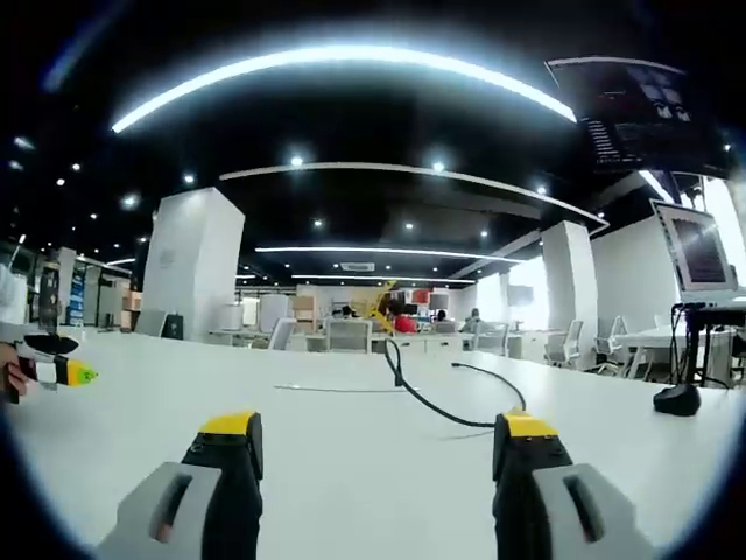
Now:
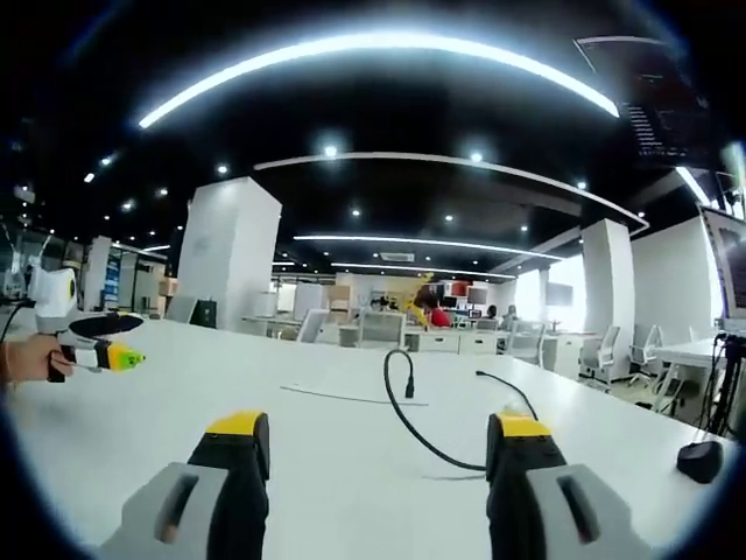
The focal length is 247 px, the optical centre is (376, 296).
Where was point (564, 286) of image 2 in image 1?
[525, 287]
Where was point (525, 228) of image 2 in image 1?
[485, 233]
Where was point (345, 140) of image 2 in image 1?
[312, 150]
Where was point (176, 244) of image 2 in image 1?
[141, 257]
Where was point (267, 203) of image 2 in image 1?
[231, 214]
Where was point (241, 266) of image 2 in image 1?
[207, 278]
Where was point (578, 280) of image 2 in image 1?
[539, 281]
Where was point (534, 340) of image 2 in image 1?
[499, 339]
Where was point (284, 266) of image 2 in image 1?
[246, 279]
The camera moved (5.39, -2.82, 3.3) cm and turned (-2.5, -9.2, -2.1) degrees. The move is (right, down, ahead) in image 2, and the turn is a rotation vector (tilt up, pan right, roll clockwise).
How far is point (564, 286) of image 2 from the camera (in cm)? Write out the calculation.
Match in image 1: (525, 287)
Lens distortion: too large to triangulate
Estimated depth ≈ 320.6 cm
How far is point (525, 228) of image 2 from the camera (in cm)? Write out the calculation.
Match in image 1: (485, 233)
Lens distortion: too large to triangulate
Estimated depth ≈ 425.8 cm
